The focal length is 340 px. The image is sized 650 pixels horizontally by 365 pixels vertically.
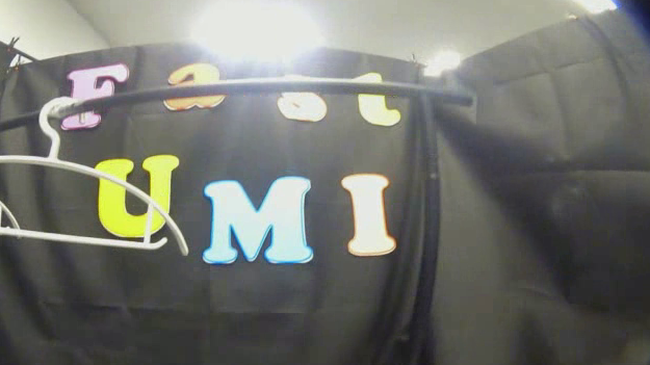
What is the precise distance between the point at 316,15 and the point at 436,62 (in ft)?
5.760

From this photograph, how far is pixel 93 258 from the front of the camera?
0.810 metres

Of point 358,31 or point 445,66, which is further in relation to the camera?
point 358,31

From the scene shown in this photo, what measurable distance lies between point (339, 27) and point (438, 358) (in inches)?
114.22

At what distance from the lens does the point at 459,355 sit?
0.783m

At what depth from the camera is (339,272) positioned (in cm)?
101.0

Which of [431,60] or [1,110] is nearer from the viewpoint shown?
[1,110]

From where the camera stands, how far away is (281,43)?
1.262 metres

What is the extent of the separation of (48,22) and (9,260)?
7.443ft

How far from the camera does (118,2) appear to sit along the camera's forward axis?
204.7cm

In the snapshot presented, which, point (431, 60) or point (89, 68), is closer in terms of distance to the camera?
point (89, 68)

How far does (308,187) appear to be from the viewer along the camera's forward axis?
1067 millimetres

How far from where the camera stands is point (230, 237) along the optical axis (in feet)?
3.141

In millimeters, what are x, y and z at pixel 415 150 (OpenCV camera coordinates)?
(339, -142, 1207)

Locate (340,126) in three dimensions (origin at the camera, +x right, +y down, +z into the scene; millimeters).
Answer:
(63, -222, 1164)

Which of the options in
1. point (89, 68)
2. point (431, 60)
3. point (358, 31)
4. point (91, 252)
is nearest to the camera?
point (91, 252)

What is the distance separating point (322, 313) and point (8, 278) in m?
1.068

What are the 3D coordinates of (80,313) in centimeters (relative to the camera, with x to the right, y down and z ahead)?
(-73.2, 44.3, 74.0)

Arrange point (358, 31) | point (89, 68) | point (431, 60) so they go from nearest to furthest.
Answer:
point (89, 68)
point (431, 60)
point (358, 31)

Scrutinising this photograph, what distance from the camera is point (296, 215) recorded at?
1.031 m

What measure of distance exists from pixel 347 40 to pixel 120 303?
3057 mm

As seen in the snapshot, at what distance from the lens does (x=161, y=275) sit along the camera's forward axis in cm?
86.6

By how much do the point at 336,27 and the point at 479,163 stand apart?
7.784 feet
